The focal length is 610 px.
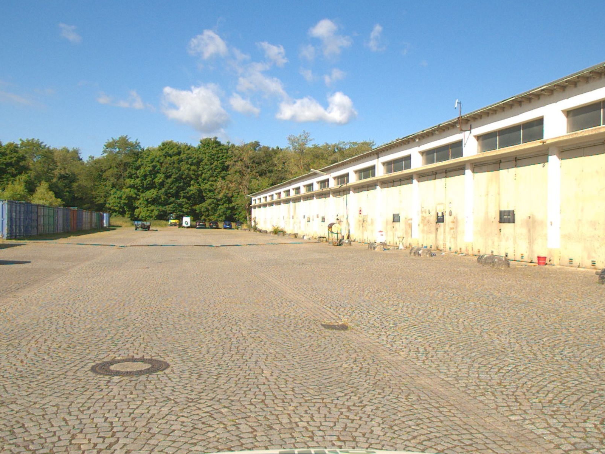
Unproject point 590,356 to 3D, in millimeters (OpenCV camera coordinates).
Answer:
(3316, 1421, 7080)

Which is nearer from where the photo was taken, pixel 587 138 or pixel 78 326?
pixel 78 326

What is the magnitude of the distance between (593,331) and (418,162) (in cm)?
2336

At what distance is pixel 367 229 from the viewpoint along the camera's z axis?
40438 millimetres

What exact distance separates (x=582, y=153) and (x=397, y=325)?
12.3 metres

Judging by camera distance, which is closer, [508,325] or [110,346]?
[110,346]

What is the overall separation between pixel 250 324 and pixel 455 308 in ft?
13.0

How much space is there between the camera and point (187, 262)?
22320 mm

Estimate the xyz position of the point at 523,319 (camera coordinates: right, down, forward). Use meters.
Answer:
(3.51, 1.39, 9.73)

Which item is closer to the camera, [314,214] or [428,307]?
[428,307]

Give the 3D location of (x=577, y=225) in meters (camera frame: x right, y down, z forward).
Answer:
(8.56, -0.05, 19.14)

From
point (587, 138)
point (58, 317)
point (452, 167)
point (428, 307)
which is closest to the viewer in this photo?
point (58, 317)

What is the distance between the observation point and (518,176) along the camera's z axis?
2247cm

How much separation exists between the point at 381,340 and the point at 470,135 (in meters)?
19.1

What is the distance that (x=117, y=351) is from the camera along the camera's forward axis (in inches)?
276

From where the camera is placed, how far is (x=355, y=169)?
4290 centimetres

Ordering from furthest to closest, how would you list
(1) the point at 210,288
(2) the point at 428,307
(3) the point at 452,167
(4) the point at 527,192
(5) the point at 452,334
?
(3) the point at 452,167, (4) the point at 527,192, (1) the point at 210,288, (2) the point at 428,307, (5) the point at 452,334

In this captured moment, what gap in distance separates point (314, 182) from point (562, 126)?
3649cm

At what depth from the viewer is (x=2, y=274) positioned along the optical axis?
1747 centimetres

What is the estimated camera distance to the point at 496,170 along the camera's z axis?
23982mm

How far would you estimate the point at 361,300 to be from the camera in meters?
12.3

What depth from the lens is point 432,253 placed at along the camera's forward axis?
25.1 meters

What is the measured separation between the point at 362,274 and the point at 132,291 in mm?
6972
